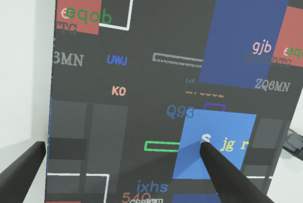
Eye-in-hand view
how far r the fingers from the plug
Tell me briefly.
Something like 128 millimetres.
